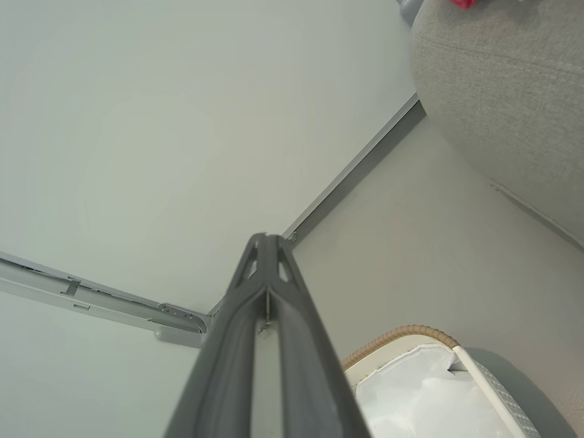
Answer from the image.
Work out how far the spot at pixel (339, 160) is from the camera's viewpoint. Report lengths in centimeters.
Depth: 67.6 cm.
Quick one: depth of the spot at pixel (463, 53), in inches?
It's 10.1 in away.
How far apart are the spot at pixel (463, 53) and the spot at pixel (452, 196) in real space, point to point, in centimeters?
It's about 33.4 cm.
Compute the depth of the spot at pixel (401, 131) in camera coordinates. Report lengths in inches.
Its depth is about 27.9 in.
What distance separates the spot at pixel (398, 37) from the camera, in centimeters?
I'd estimate 55.0 cm.
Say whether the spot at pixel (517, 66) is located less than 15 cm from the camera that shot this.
no
